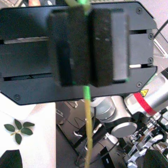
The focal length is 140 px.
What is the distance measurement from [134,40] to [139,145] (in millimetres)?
2656

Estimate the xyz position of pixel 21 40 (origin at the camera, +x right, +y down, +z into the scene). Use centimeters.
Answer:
(-4.3, -3.0, 9.3)

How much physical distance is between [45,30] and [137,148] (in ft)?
8.831

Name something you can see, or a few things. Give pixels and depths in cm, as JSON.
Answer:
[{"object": "small yellow triangular warning label", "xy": [144, 92], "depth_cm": 40.5}]

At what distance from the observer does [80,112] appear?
3.703m

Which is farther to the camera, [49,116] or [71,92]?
[49,116]

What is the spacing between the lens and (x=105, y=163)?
229.1 centimetres

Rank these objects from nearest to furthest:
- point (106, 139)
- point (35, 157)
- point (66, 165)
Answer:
1. point (35, 157)
2. point (66, 165)
3. point (106, 139)

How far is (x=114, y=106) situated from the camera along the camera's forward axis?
412 millimetres

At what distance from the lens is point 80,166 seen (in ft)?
6.033

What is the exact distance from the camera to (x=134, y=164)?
228.4cm

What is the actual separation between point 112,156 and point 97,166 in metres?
0.367

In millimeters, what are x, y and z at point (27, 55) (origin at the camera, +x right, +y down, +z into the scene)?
(-39, -20, 94)

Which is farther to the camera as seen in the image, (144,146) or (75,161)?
(144,146)

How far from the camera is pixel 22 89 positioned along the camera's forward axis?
96 mm

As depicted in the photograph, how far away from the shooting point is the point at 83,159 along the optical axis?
1980mm

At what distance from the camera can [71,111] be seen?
3.279m
